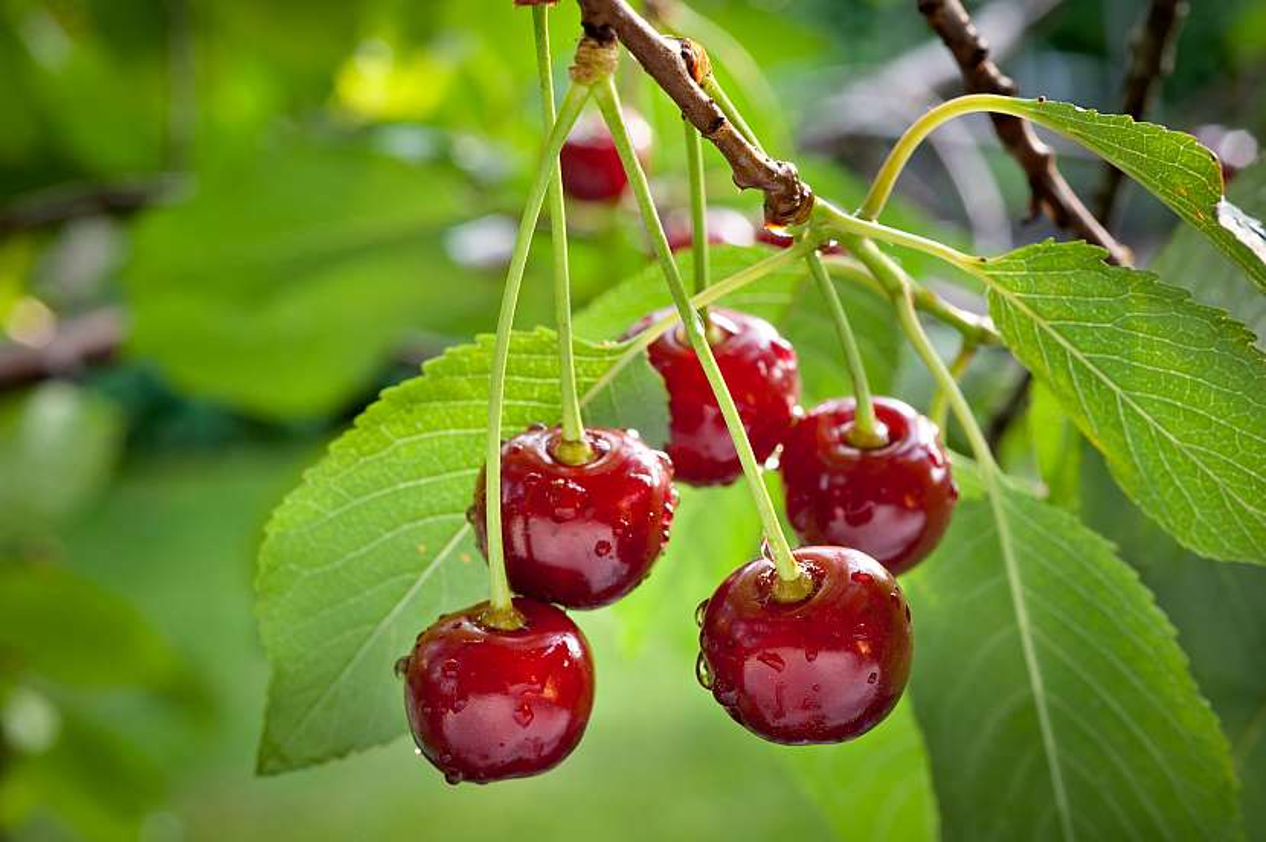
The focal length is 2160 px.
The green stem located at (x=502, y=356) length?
2 inches end to end.
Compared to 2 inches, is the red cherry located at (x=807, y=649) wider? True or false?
false
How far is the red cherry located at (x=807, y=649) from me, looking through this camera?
It's roughly 8 inches from the lens.
